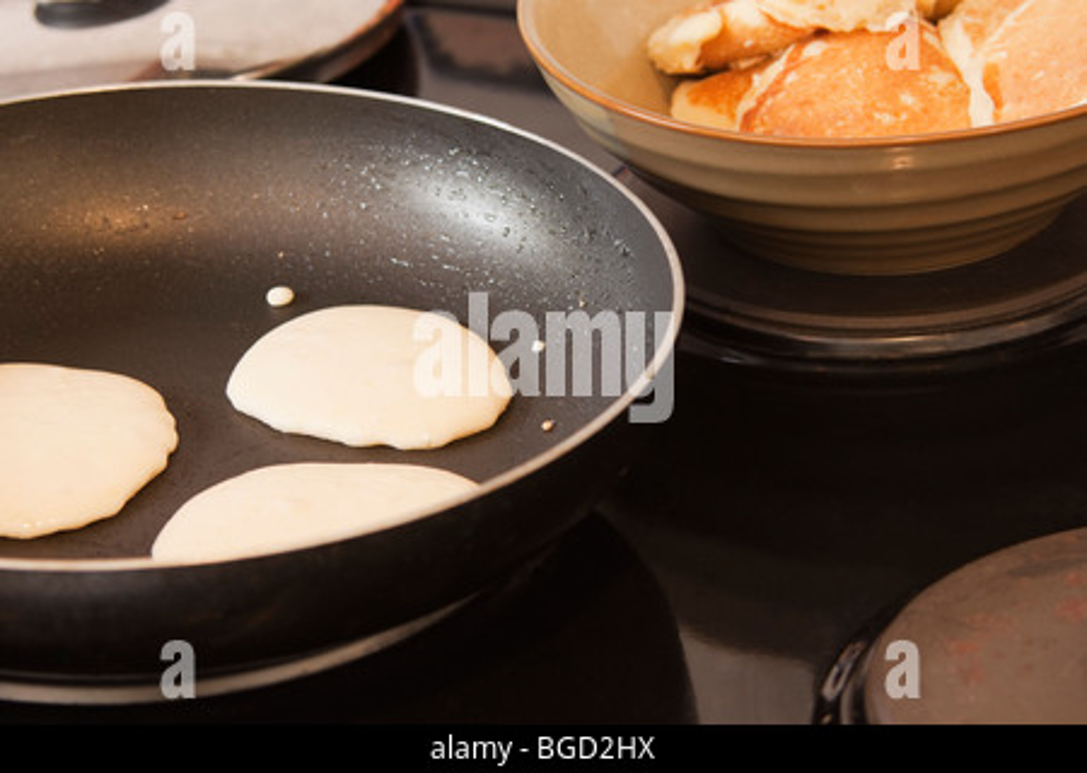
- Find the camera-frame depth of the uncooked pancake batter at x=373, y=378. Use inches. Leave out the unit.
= 27.8
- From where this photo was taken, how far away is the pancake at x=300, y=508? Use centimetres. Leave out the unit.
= 63.5
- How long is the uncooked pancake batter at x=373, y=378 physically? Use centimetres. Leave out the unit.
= 9.0
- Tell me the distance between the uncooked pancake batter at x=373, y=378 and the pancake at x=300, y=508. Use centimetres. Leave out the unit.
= 8.3
